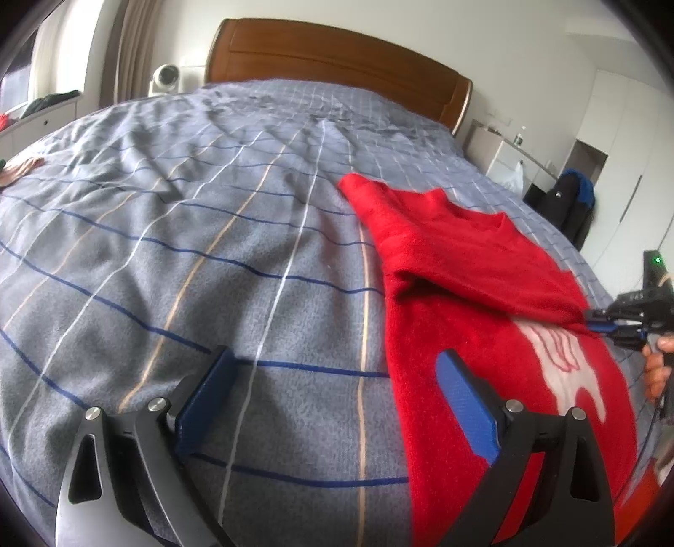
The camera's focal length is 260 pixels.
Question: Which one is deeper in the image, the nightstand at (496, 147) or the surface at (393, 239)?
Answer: the nightstand at (496, 147)

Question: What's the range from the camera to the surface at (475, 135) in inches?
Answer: 58.4 inches

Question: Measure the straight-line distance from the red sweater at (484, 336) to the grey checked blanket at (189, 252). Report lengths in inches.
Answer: 6.9 inches

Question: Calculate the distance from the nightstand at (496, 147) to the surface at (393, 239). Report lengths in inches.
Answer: 65.7 inches

